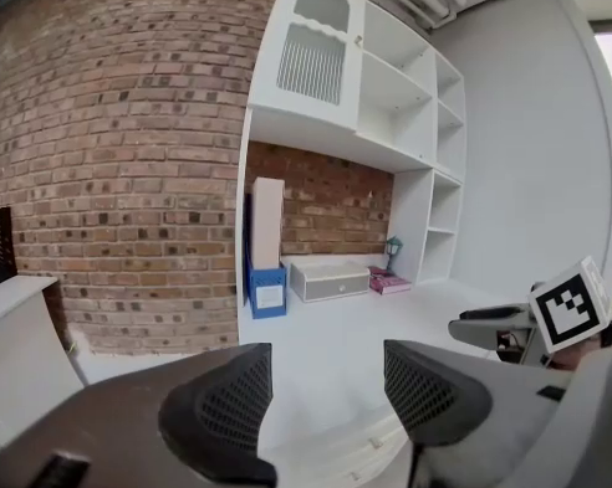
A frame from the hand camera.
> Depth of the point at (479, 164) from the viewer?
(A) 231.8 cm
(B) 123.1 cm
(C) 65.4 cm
C
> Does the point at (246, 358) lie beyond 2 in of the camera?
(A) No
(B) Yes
B
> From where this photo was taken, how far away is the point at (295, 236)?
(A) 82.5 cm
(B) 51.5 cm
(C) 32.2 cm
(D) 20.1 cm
A
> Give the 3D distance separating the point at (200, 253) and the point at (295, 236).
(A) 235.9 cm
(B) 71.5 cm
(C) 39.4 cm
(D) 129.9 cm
C
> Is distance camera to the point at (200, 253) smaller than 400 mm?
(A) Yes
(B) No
B
